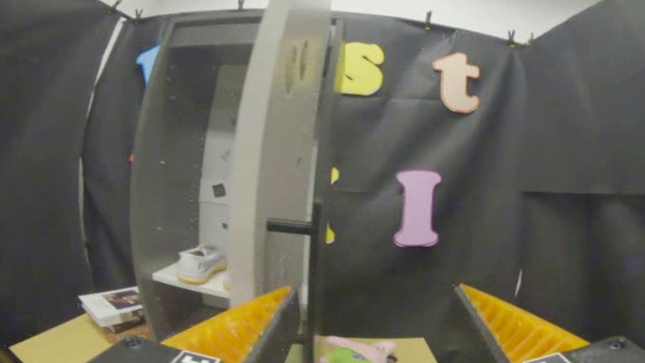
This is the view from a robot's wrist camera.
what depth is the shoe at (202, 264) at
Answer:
~59.9 cm
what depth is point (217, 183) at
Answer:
~81.9 cm
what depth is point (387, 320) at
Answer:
~108.7 cm
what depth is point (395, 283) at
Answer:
~108.5 cm
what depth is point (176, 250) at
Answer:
~69.9 cm
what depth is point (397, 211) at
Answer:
~108.8 cm
